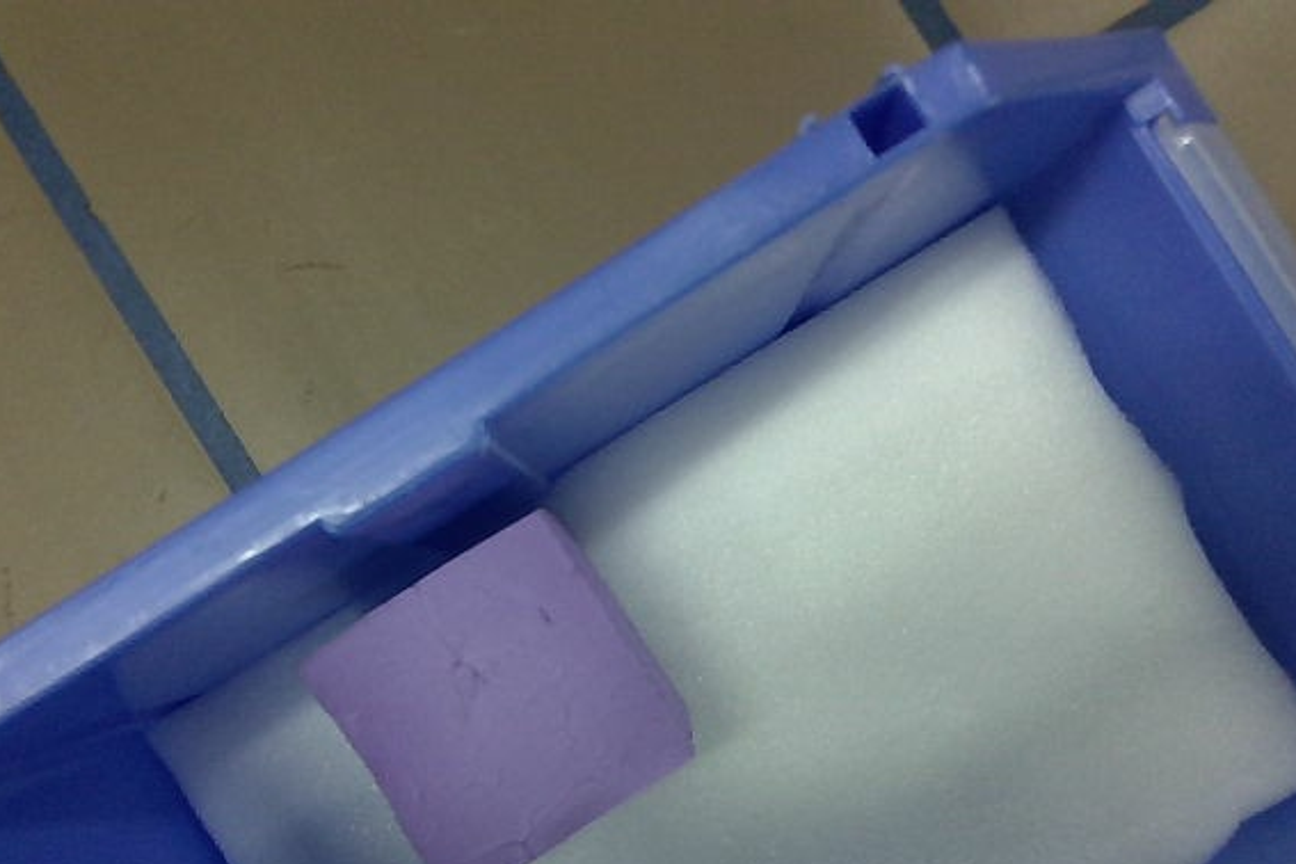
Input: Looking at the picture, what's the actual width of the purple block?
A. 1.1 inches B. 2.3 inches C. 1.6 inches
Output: B
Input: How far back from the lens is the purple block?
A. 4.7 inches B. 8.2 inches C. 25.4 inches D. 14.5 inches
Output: B
